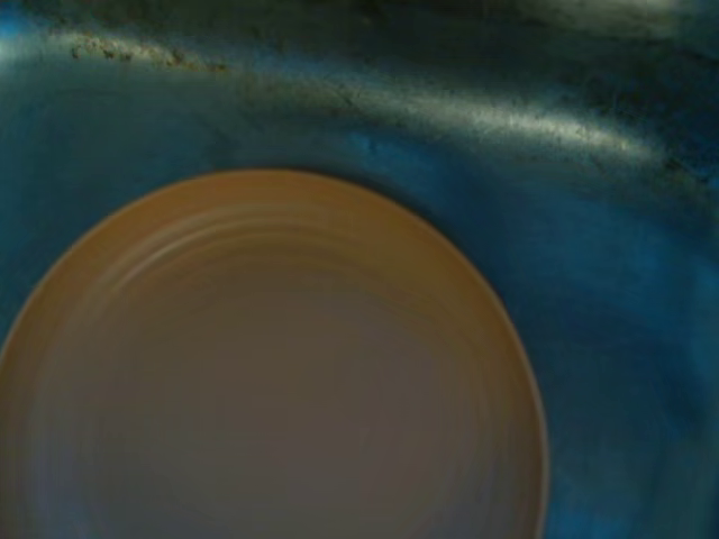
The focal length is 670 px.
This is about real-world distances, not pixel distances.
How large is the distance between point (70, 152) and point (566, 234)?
0.205 metres

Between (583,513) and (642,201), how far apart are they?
119 mm

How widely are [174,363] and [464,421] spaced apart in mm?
112

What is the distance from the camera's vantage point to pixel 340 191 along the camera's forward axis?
0.856ft

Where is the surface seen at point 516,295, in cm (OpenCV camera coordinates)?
(5.7, 0.9, 25.9)

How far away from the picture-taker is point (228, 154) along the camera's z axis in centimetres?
27.6

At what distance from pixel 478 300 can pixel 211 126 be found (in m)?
0.129

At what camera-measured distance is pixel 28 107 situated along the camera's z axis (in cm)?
28.5

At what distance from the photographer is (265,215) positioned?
0.859 feet

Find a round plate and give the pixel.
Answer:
(271, 370)

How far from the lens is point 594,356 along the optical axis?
25.5 centimetres

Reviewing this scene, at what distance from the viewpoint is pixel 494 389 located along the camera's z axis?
24.9cm

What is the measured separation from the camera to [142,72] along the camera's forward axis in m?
0.280

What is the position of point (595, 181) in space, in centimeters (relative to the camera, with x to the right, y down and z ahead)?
(8.6, -3.5, 25.8)

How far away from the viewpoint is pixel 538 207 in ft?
0.854
